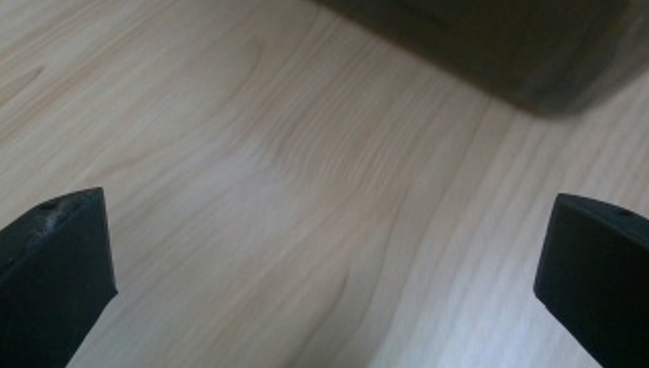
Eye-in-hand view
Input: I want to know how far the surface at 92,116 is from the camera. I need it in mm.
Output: Approximately 171 millimetres.
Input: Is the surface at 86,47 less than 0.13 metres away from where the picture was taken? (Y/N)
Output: N
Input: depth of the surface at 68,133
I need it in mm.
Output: It's about 166 millimetres away.
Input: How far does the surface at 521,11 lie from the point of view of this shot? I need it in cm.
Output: Estimated at 23.8 centimetres.
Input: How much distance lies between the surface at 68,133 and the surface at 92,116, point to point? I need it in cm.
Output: Around 1.1 centimetres.
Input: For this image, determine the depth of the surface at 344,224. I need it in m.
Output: 0.164 metres or so.
